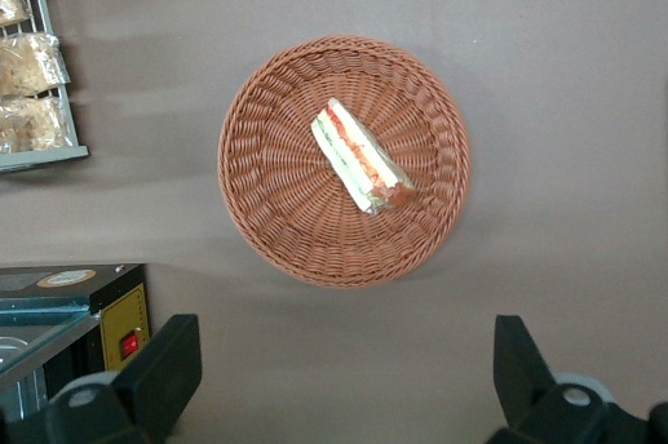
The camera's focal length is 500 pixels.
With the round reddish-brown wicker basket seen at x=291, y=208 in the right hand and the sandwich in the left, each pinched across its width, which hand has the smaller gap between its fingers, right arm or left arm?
left arm
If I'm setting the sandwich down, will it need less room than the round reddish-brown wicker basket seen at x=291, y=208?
yes
